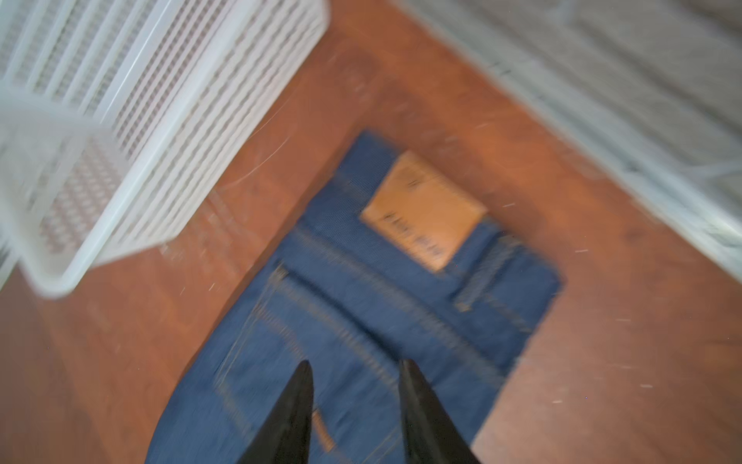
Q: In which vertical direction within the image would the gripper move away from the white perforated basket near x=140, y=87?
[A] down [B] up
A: A
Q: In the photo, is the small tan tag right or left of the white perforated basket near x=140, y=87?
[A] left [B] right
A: B
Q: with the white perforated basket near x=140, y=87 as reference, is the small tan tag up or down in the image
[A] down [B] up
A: A
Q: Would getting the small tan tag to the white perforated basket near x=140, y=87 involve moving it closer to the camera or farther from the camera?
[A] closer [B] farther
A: B
